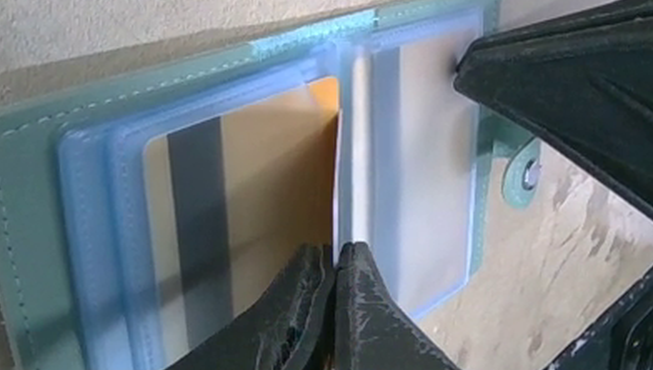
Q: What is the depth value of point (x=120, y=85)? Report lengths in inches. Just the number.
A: 5.4
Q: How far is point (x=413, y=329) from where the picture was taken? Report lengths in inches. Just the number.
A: 3.8
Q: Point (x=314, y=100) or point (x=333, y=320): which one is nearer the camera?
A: point (x=333, y=320)
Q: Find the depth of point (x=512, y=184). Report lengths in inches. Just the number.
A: 10.5
